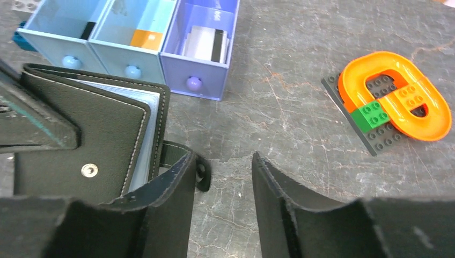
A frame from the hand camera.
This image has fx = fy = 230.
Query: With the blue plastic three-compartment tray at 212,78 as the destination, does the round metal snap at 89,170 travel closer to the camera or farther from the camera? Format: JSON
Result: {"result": "farther"}
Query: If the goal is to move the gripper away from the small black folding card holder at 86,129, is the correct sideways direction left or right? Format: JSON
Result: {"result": "right"}
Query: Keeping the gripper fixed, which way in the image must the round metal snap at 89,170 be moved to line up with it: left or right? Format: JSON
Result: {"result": "right"}
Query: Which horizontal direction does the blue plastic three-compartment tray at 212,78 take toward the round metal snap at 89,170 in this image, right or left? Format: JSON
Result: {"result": "left"}
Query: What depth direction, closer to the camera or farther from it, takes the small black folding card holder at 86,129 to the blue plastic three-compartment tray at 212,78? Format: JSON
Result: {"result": "farther"}
